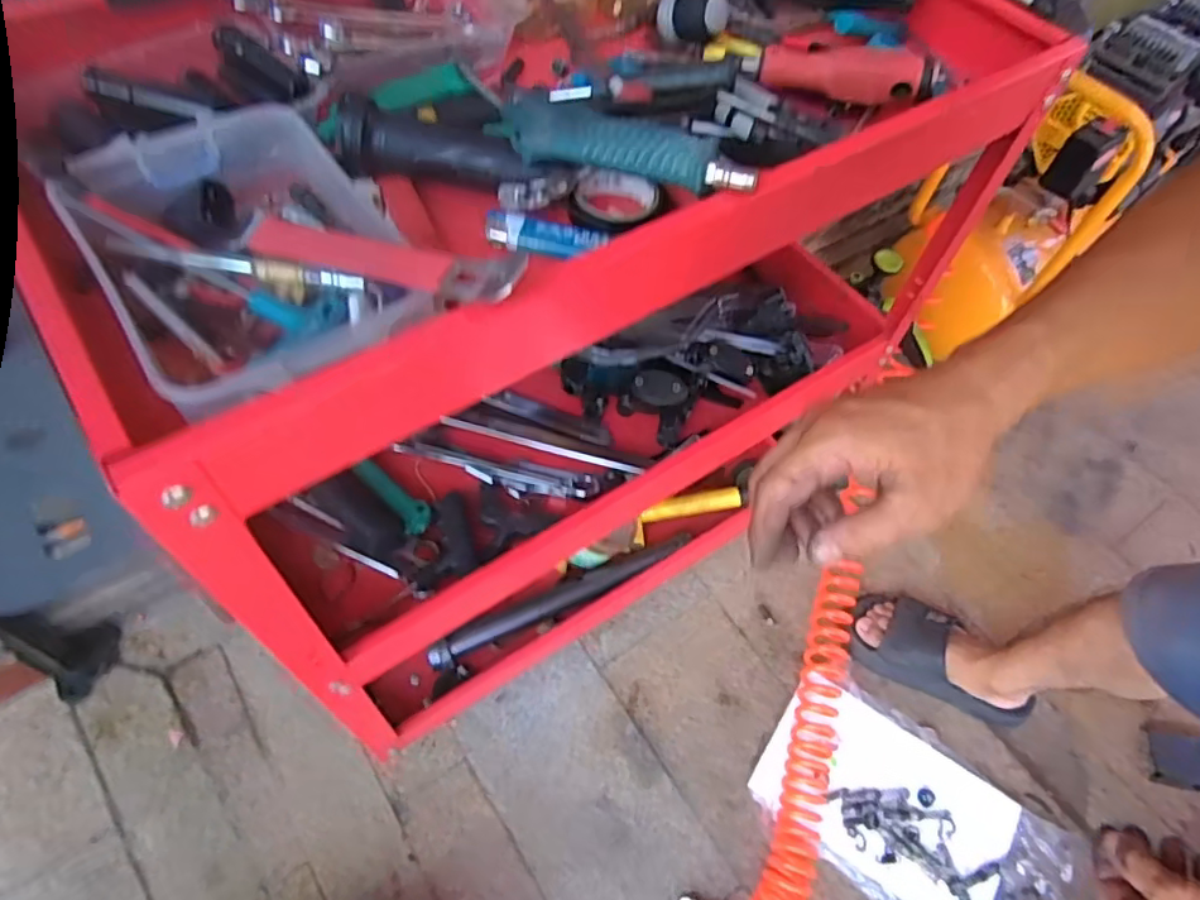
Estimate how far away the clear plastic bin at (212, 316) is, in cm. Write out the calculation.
Opposite edges: (177, 125), (302, 377)
True size ≈ 14.0 cm
Apparent size = √((302 − 177)² + (377 − 125)²) = 281 px
Focal length ≈ 710 px
Distance = focal length × true size / apparent size = 710 × 14.0 / 281 = 35.4 cm
